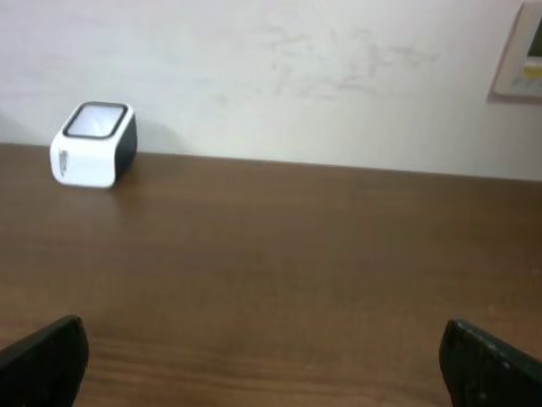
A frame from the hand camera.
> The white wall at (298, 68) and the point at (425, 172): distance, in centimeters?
28.7 centimeters
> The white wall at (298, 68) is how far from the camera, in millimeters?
569 millimeters
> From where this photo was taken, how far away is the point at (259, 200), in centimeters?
51.6 centimeters
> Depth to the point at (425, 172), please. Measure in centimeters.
64.8 centimeters
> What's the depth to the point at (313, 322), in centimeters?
32.7 centimeters
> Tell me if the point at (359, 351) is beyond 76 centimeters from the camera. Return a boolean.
false
